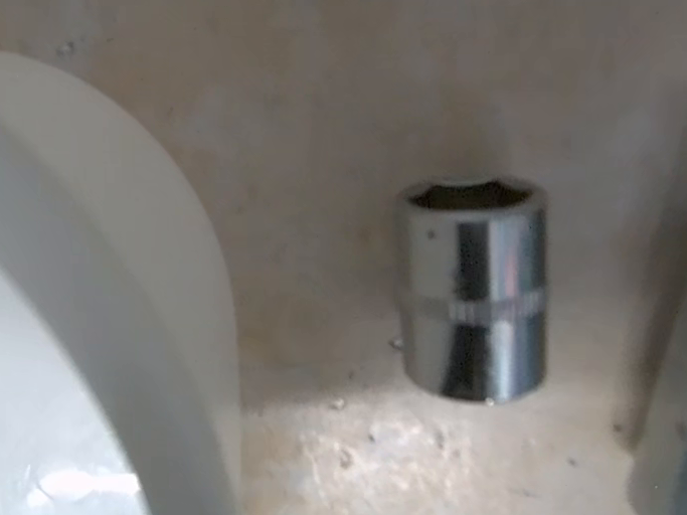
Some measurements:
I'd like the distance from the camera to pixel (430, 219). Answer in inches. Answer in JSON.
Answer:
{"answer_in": 3.7}
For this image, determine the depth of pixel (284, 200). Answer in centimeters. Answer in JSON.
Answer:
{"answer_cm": 10.9}
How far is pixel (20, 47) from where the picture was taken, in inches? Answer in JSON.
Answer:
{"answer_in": 3.9}
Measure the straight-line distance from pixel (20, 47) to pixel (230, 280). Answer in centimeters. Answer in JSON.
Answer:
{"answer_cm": 4.9}
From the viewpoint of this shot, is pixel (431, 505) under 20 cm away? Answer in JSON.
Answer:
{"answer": true}
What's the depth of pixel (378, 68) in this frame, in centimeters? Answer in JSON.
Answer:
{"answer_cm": 10.3}
